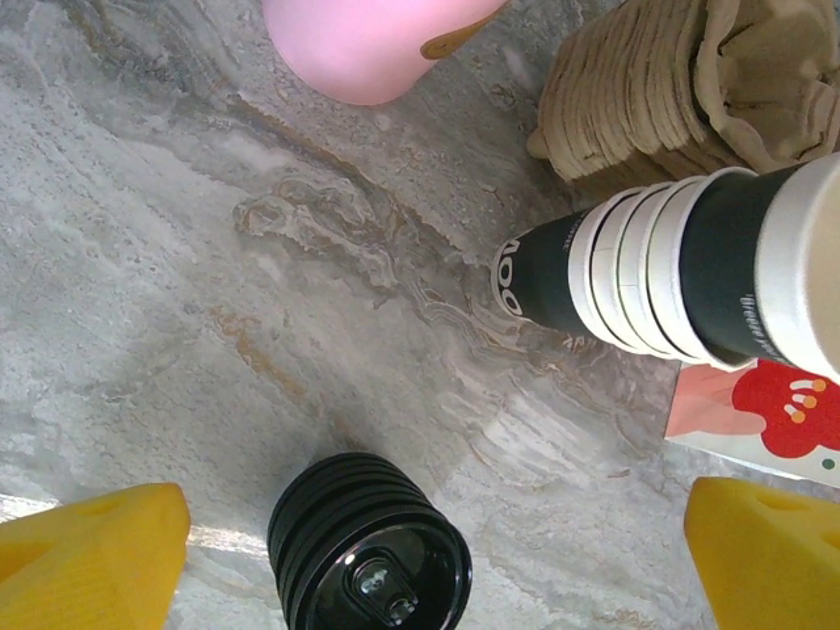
Across and up/down, how far is the pink cup at 360,51 from where the TCP is pointing?
A: 37 millimeters to the right / 80 millimeters up B: 37 millimeters to the left / 80 millimeters up C: 37 millimeters to the right / 80 millimeters down D: 37 millimeters to the left / 80 millimeters down
=> B
how much further does the gripper need to advance to be level with the pink cup at 360,51
A: 619 millimeters B: 216 millimeters C: 365 millimeters
=> B
